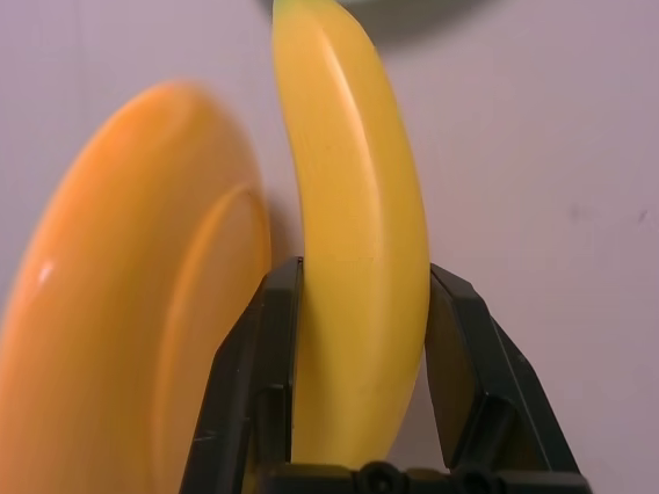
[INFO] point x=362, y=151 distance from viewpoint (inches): 4.0
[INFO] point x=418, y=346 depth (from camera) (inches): 4.3
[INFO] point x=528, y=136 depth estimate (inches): 7.6
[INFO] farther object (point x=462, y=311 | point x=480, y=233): point x=480, y=233
